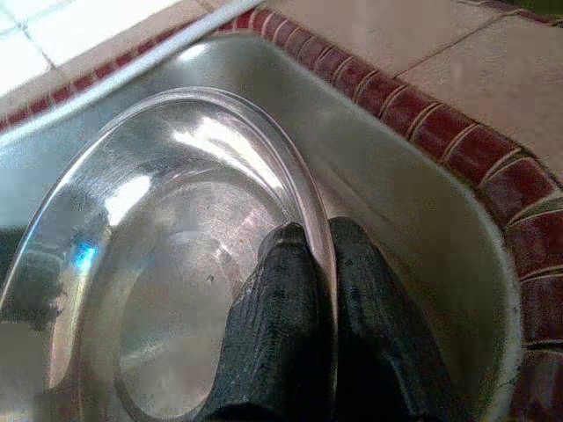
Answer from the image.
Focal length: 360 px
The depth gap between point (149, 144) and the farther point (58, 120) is 0.112 m.
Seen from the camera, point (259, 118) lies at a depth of 0.099 m.
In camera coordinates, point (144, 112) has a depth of 0.142 m.
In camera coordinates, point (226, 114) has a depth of 0.113 m.
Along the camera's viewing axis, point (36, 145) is 0.274 m out.
